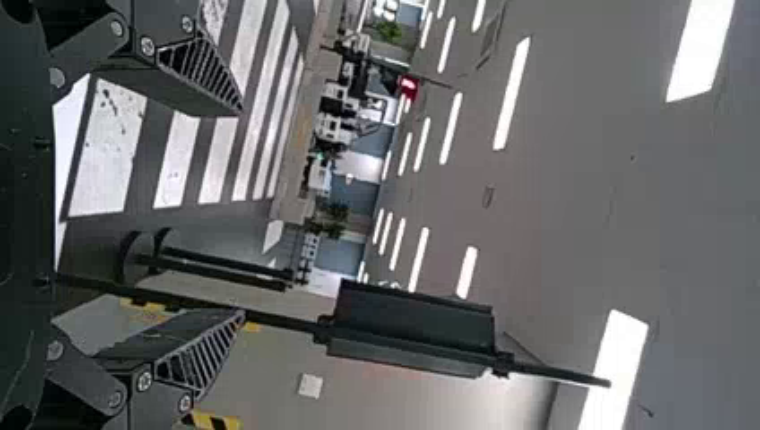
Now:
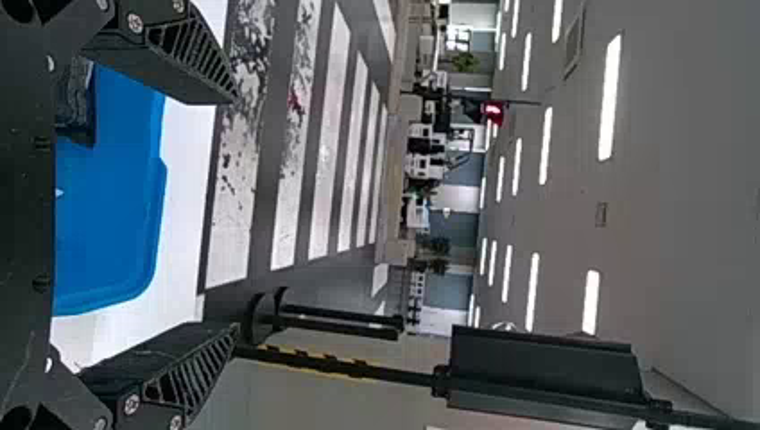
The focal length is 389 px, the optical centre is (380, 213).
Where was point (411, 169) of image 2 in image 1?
[320, 129]
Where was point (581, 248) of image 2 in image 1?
[466, 226]
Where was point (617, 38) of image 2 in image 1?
[526, 41]
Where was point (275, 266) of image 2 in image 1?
[158, 204]
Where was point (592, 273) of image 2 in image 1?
[471, 249]
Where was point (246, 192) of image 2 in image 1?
[132, 115]
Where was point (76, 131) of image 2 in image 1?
out of view
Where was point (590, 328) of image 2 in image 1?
[462, 294]
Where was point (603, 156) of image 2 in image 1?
[497, 146]
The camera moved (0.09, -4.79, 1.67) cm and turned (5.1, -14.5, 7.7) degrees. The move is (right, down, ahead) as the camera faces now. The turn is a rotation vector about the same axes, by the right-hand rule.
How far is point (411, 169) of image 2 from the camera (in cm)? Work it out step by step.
Same point in image 1: (320, 129)
Lens distortion: small
Corrected for the turn = (320, 129) rotated by (-5.1, 14.5, -7.7) degrees = (411, 167)
Disparity in y = 167 - 169 = -2 px, too small to triangulate
Estimated depth ≈ 922.8 cm
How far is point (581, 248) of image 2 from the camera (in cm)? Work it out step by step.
Same point in image 1: (466, 226)
Lens distortion: small
Corrected for the turn = (466, 226) rotated by (-5.1, 14.5, -7.7) degrees = (582, 244)
Disparity in y = 244 - 248 = -4 px, too small to triangulate
Estimated depth ≈ 438.6 cm
